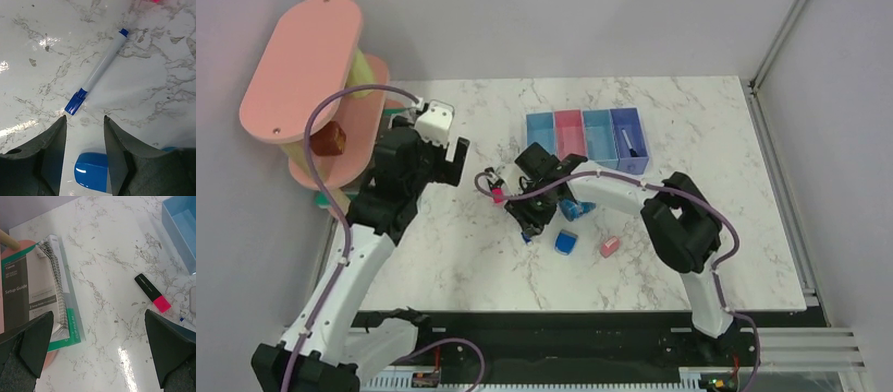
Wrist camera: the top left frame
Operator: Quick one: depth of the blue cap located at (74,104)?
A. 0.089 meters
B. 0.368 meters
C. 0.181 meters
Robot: C. 0.181 meters
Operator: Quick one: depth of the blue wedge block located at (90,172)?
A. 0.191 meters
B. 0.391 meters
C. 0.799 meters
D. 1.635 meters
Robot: A. 0.191 meters
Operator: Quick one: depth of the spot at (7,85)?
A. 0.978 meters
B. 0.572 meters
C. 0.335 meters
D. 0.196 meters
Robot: D. 0.196 meters
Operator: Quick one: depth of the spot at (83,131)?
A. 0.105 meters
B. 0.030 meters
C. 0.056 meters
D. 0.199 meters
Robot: D. 0.199 meters
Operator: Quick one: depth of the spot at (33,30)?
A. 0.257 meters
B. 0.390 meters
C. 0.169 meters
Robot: C. 0.169 meters
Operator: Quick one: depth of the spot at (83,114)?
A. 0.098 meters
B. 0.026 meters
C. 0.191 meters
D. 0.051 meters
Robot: C. 0.191 meters
